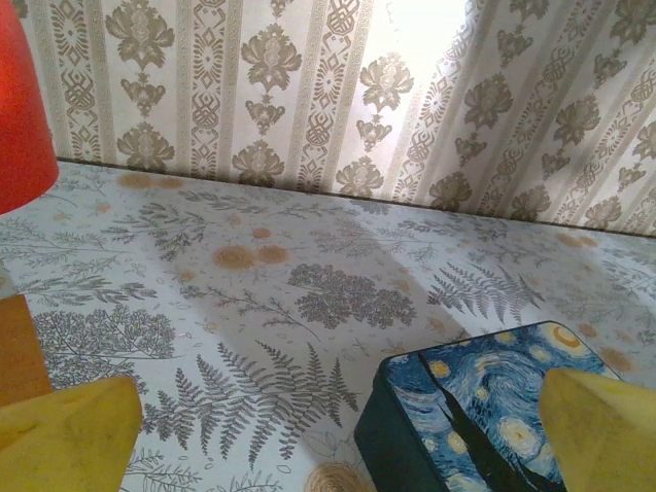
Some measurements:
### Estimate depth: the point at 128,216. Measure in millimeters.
approximately 430 mm

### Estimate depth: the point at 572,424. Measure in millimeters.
approximately 82 mm

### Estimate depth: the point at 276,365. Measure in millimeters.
approximately 317 mm

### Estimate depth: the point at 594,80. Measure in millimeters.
approximately 522 mm

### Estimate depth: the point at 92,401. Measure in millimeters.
approximately 79 mm

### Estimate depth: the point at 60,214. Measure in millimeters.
approximately 408 mm

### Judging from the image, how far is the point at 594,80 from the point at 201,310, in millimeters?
approximately 564 mm

